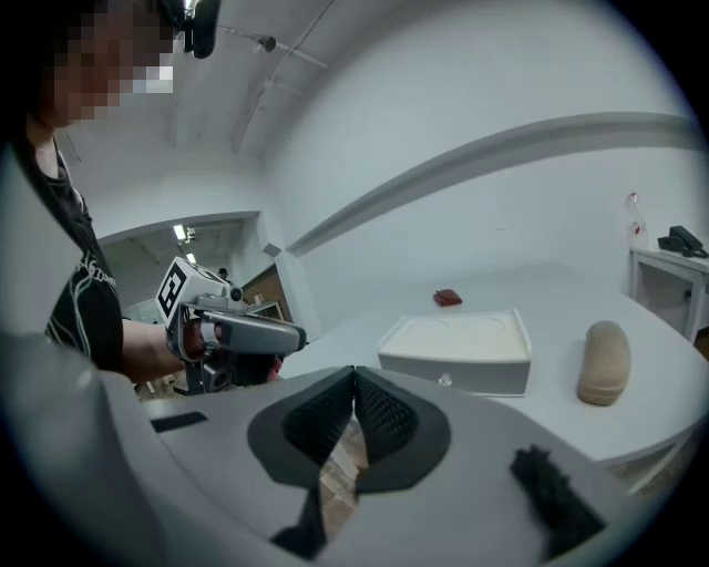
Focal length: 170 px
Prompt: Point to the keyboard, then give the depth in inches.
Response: keyboard not visible

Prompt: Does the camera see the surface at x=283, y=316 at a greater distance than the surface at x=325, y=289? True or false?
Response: true

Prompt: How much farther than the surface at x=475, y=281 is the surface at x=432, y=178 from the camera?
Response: 6.2 in

